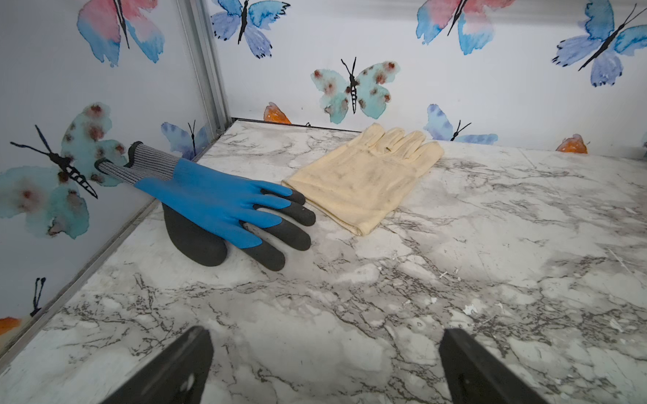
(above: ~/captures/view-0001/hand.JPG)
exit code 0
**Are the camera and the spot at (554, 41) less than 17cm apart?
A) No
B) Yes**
A) No

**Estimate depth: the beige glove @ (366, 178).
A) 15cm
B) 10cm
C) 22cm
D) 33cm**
D) 33cm

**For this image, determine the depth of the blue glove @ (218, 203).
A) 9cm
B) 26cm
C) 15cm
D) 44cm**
B) 26cm

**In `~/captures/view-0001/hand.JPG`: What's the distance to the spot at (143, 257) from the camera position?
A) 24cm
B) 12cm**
A) 24cm

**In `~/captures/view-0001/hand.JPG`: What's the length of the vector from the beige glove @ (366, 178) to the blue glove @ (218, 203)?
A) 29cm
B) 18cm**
B) 18cm

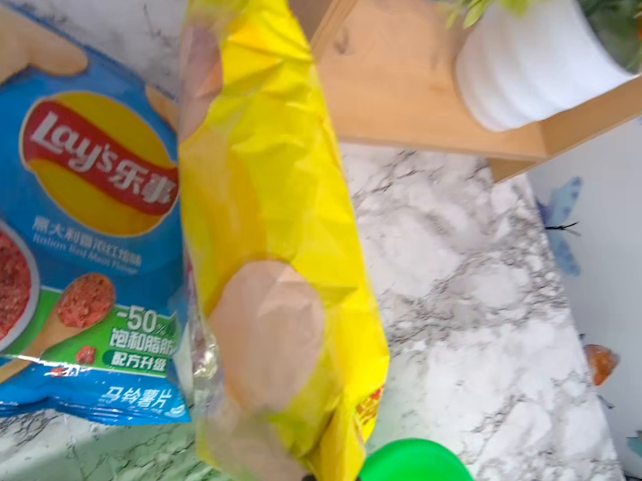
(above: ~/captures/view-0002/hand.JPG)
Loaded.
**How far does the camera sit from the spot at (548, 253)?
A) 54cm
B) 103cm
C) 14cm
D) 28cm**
A) 54cm

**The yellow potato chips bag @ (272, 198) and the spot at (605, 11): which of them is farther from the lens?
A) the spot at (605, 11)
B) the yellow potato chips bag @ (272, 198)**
A) the spot at (605, 11)

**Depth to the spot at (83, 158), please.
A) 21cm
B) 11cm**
A) 21cm

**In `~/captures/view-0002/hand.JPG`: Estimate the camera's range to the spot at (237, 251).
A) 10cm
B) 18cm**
A) 10cm

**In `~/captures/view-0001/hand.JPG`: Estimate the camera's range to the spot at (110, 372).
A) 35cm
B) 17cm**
B) 17cm

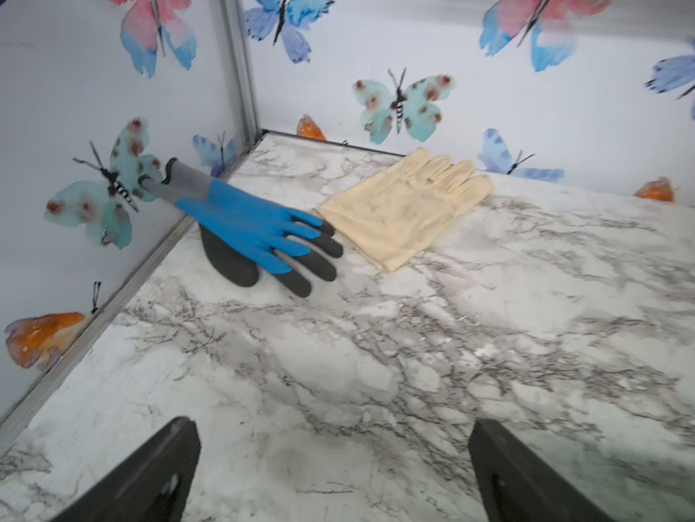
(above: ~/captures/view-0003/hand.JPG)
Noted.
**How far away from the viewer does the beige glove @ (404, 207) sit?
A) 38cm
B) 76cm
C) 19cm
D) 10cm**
A) 38cm

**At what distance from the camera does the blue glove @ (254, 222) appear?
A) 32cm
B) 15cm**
A) 32cm

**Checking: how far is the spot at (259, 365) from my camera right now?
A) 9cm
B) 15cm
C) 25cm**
C) 25cm

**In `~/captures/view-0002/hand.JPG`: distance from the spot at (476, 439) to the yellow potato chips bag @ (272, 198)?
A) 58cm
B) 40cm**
B) 40cm

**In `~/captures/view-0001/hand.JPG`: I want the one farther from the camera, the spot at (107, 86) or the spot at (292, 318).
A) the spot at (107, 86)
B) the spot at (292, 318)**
A) the spot at (107, 86)

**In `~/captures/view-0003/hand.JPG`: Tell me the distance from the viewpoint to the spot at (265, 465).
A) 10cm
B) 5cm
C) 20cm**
C) 20cm

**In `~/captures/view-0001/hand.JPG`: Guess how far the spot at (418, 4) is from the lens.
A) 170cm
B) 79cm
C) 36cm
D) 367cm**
C) 36cm

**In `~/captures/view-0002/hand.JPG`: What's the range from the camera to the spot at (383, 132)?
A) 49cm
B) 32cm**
B) 32cm

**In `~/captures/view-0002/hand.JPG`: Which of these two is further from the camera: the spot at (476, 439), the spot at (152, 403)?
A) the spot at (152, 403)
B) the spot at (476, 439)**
B) the spot at (476, 439)

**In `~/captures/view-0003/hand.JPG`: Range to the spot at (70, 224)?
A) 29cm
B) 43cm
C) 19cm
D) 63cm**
A) 29cm

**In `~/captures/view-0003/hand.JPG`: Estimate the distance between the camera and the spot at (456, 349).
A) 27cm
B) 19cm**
A) 27cm

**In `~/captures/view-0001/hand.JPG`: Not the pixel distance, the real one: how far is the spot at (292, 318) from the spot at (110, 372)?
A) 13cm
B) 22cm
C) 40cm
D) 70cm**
A) 13cm

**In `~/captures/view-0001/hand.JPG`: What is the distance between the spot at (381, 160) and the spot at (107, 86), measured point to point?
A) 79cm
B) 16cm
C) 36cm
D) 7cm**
C) 36cm

